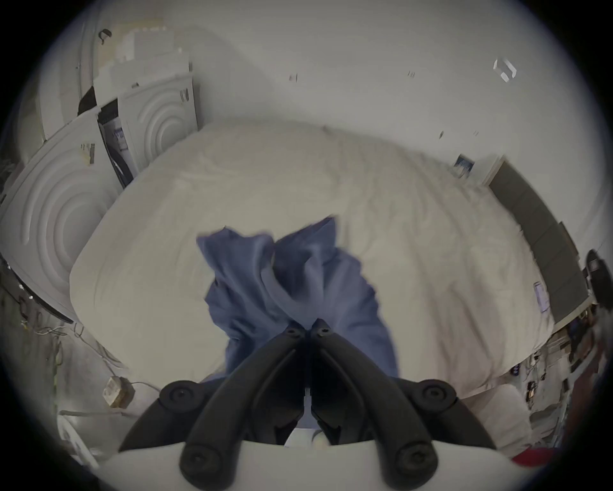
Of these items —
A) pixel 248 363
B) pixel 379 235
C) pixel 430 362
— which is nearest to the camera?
pixel 248 363

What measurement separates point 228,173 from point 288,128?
48.3 centimetres

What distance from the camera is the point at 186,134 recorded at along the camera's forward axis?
77.5cm

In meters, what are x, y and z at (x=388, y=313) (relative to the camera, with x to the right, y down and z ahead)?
(0.142, 0.117, 0.283)

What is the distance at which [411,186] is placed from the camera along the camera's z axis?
1.826 ft

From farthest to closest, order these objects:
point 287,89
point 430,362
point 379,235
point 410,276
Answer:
point 287,89 > point 379,235 > point 410,276 > point 430,362

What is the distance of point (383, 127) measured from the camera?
88.0 centimetres

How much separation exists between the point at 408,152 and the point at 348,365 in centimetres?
110.8

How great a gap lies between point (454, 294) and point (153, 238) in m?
0.691

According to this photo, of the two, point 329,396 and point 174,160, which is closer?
point 329,396

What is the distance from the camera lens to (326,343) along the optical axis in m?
0.077

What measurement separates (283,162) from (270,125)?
0.446m

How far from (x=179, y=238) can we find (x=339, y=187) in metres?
0.410

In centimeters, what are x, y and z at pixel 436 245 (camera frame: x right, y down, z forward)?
(34.1, -0.3, 39.7)

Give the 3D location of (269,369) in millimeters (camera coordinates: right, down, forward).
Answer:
(-15, 49, 61)

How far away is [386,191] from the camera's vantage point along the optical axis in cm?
49.9

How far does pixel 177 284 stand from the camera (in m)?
0.265

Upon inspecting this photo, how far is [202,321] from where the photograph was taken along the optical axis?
0.239 m

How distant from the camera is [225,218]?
362 millimetres

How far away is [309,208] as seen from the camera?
406 millimetres

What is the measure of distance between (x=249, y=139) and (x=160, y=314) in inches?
26.48

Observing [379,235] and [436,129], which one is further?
[436,129]

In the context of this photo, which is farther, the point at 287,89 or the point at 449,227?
the point at 287,89
